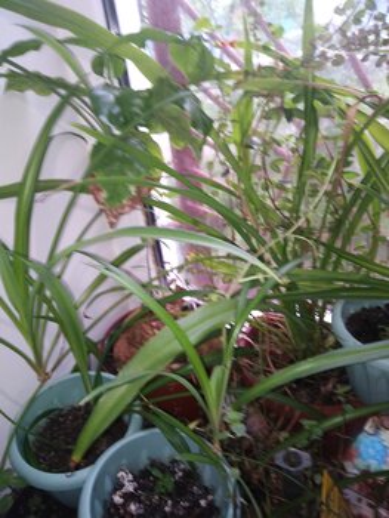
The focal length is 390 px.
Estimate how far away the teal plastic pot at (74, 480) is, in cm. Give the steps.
Edge pixels: (81, 377), (16, 472)
Physical size ≈ 16.9 cm
Apparent size = √((81 - 16)² + (472 - 377)²) = 115 px
Distance = focal length × physical size / apparent size = 390 × 16.9 / 115 = 57.3 cm
